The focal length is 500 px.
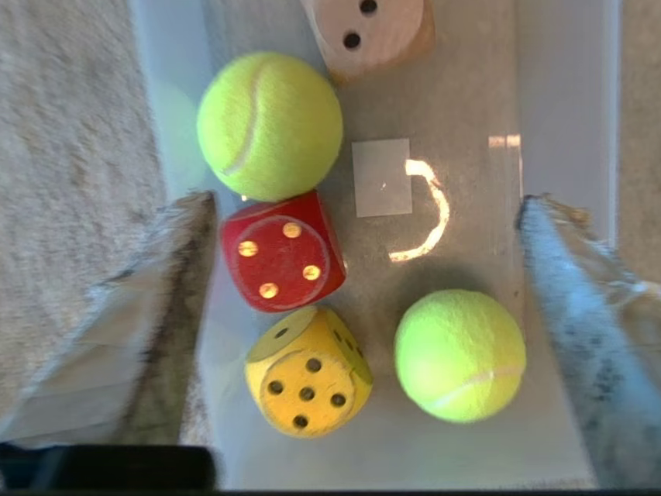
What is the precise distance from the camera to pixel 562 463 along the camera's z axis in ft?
1.05

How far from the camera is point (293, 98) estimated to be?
0.710ft

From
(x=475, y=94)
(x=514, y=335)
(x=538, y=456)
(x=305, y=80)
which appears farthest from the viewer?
(x=538, y=456)

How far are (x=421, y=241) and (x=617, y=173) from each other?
118 mm

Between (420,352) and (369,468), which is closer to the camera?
(420,352)

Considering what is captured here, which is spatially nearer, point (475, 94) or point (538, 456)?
point (475, 94)

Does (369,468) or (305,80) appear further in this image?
(369,468)

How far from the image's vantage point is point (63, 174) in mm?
284

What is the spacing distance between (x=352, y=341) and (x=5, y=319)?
212 millimetres

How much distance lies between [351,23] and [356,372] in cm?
16.5

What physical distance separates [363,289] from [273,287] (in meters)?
0.07

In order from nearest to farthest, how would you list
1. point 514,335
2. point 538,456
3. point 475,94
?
point 514,335 → point 475,94 → point 538,456

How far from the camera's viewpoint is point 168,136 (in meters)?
0.28

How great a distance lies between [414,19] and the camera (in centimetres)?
21.6

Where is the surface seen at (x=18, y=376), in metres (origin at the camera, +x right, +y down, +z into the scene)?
(-0.195, 0.080, 0.309)

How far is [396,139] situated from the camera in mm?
276

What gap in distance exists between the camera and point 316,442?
1.047 feet

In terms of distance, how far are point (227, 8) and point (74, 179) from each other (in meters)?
0.13

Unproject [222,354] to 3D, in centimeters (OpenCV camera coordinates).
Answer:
(-6.6, 6.5, 30.5)

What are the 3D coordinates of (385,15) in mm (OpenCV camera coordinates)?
(24, -101, 215)

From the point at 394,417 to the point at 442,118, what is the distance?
0.601 ft

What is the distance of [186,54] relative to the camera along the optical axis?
0.27 metres

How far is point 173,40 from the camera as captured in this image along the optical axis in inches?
10.62
